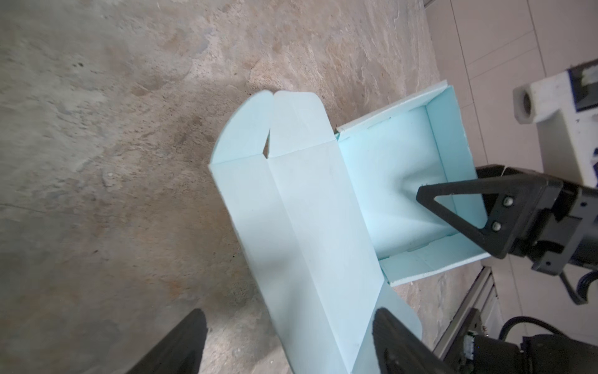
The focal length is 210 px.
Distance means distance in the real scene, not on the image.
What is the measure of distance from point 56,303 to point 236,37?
0.202 meters

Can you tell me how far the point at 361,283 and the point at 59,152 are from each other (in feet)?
0.690

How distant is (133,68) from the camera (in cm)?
12.9

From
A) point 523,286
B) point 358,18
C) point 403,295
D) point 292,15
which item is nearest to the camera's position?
point 292,15

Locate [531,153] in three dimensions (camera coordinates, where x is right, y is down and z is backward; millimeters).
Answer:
(577, -101, -496)

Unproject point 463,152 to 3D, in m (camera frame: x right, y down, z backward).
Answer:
(0.175, -0.043, -0.209)

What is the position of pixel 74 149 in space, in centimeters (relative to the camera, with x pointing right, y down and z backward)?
(-11.0, -2.4, -10.7)

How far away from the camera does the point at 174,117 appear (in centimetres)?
13.9

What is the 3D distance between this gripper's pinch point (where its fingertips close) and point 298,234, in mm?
53

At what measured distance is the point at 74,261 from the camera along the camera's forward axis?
0.101m

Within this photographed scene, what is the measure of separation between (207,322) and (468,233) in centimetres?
22.8

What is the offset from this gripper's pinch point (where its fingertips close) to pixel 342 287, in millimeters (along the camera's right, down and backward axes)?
(40, 11, -61)

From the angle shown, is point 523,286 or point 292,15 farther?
point 523,286

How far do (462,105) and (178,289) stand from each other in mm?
774

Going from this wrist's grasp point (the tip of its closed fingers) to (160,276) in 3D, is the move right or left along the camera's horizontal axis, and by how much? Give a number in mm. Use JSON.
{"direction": "left", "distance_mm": 74}

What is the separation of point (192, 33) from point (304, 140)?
0.363 ft

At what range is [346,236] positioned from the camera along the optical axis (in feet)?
0.585

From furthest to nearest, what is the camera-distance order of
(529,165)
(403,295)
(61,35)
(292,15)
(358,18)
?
(529,165)
(358,18)
(403,295)
(292,15)
(61,35)

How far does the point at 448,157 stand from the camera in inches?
8.70

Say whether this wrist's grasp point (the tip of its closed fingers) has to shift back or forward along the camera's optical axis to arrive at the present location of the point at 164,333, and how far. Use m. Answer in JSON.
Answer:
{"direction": "forward", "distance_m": 0.024}

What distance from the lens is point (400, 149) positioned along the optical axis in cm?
22.7

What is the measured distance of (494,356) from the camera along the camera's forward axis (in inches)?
12.89

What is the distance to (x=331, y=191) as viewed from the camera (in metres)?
0.177

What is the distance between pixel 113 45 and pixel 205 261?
0.134 metres

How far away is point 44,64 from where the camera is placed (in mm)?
105

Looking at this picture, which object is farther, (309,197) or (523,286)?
(523,286)

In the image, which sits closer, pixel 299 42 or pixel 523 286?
pixel 299 42
